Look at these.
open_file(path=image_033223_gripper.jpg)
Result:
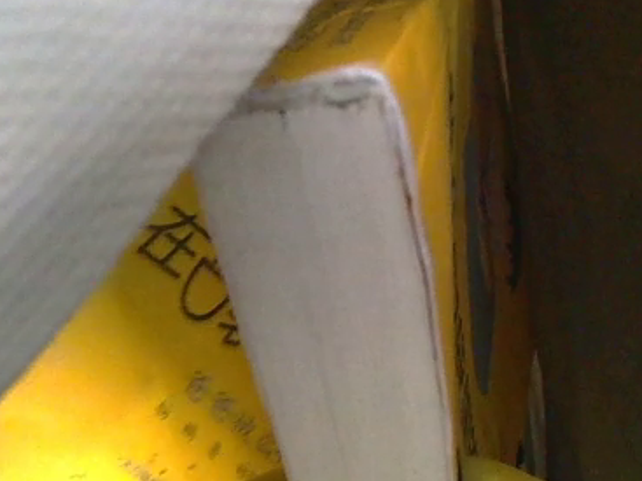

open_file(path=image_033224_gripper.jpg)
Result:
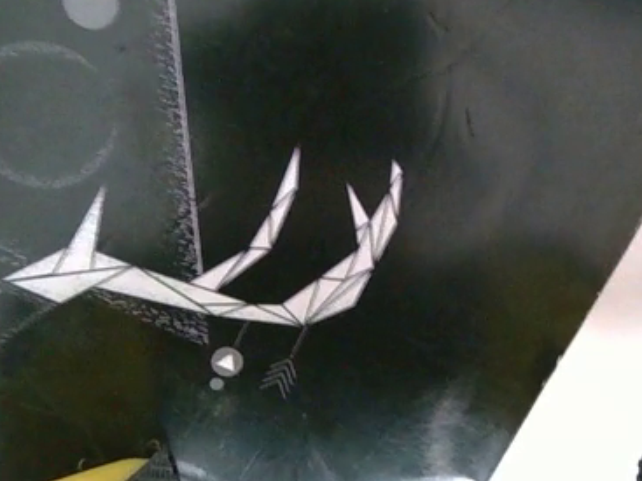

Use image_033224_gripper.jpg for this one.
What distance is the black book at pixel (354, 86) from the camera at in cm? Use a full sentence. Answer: Relative to the camera, the black book at pixel (354, 86) sits at a depth of 8.8 cm.
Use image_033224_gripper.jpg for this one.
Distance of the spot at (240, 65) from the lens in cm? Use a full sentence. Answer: The z-distance from the camera to the spot at (240, 65) is 8.8 cm.
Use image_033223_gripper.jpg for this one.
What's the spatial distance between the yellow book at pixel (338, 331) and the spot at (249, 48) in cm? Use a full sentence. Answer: Measured in 3D, the distance from the yellow book at pixel (338, 331) to the spot at (249, 48) is 2.0 cm.
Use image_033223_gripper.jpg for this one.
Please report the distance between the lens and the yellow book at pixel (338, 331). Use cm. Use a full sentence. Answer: Seen from the camera, the yellow book at pixel (338, 331) lies at a depth of 4.9 cm.
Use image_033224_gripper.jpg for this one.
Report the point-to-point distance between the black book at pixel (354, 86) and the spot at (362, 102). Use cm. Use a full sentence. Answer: A straight line from the black book at pixel (354, 86) to the spot at (362, 102) would be 0.2 cm long.
